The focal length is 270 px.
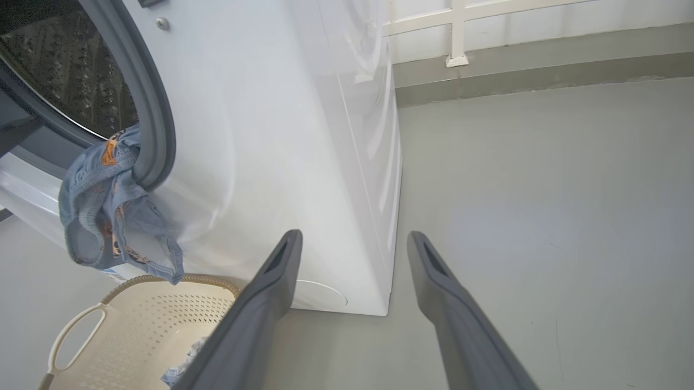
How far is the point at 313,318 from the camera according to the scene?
45.2cm

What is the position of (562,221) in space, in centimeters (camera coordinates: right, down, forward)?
(37.3, 5.0, 45.4)

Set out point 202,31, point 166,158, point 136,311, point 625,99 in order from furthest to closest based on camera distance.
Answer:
point 625,99, point 136,311, point 166,158, point 202,31

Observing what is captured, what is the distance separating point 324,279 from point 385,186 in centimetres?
16.7

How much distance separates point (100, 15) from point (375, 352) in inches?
18.43

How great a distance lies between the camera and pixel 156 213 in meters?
0.320

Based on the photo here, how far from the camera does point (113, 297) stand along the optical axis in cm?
42.2

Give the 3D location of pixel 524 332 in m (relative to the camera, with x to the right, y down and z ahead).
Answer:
(0.241, 0.193, 0.356)

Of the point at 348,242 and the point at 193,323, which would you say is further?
the point at 193,323

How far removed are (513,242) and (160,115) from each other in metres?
0.525

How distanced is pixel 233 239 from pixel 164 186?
0.098 m

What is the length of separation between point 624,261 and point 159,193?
0.651 metres

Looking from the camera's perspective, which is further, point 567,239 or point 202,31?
point 567,239

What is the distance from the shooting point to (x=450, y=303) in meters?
0.071

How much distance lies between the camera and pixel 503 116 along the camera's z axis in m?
0.707

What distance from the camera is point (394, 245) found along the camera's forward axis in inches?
19.58

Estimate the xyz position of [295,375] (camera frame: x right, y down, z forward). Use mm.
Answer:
(-79, 278, 395)

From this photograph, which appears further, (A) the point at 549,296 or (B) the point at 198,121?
(A) the point at 549,296

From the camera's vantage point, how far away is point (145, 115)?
0.224 meters

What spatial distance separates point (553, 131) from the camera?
61.7 cm

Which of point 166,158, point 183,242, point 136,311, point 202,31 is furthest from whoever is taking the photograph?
point 136,311

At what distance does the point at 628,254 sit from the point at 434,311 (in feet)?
1.676

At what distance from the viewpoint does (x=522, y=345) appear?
13.60 inches
